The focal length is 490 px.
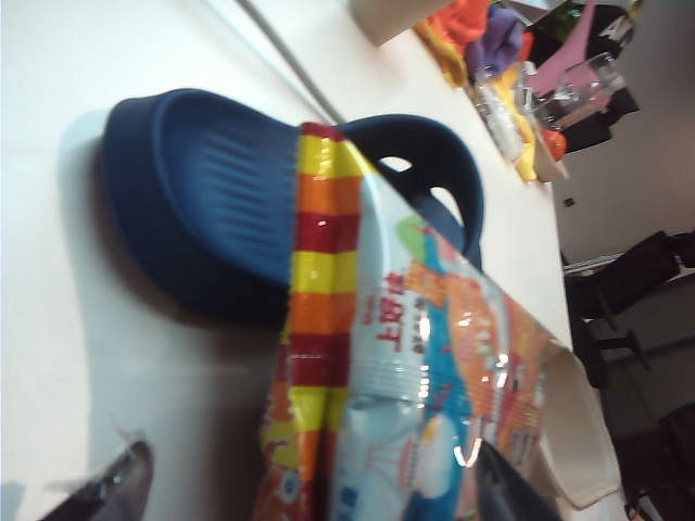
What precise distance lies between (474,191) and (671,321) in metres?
4.325

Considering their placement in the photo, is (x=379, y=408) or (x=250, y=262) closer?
(x=379, y=408)

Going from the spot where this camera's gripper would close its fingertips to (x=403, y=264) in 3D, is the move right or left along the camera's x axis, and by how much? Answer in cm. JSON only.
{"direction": "right", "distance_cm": 2.2}

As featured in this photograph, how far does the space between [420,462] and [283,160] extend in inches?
5.53

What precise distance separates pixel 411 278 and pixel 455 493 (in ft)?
0.179

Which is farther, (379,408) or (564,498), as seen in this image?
(564,498)

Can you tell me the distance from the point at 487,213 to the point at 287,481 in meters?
0.517

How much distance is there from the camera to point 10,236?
0.139 m

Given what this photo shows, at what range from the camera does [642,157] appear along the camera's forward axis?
4.539m

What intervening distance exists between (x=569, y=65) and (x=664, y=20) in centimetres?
373.9

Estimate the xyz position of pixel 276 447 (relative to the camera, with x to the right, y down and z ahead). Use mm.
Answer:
(-20, 47, 125)

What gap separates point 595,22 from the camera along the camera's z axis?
1.767m

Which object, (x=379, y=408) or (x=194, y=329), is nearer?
(x=379, y=408)

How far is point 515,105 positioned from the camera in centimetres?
100.1

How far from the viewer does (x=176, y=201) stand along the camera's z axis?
6.01 inches

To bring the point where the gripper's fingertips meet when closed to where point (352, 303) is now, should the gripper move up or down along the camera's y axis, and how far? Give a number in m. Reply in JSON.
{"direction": "up", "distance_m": 0.027}

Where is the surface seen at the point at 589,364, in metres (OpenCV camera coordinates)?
(1.260, 0.556, 2.687)

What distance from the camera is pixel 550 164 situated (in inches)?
39.34

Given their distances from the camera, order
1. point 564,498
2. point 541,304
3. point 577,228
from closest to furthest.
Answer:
1. point 564,498
2. point 541,304
3. point 577,228

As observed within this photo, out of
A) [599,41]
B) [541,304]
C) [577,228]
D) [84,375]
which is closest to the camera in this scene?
[84,375]

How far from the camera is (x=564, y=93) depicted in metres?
1.157

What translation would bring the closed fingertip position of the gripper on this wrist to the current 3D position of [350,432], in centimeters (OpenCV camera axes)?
(0.8, 0.2, 2.1)

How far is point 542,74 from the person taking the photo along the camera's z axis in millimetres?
1364

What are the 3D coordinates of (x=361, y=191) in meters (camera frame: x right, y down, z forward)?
(0.001, -0.020, 0.137)

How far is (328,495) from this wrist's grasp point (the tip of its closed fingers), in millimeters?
25

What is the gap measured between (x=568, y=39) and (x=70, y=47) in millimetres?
1441

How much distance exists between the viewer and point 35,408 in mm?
127
